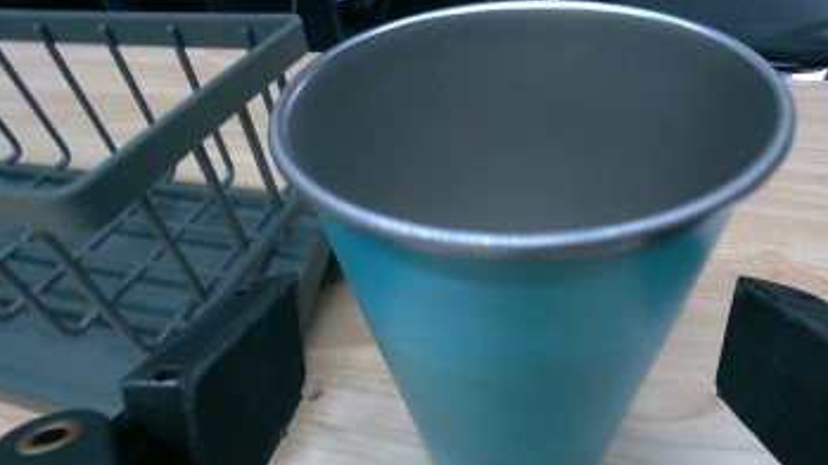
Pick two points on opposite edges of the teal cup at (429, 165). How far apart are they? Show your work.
True size ≈ 7.8 cm
Edge pixels: (292, 83), (677, 312)
Size in the image = √((677 − 292)² + (312 − 83)²) = 448 px
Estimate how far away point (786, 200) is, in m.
0.24
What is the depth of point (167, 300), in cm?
17.9
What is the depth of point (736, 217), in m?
0.23
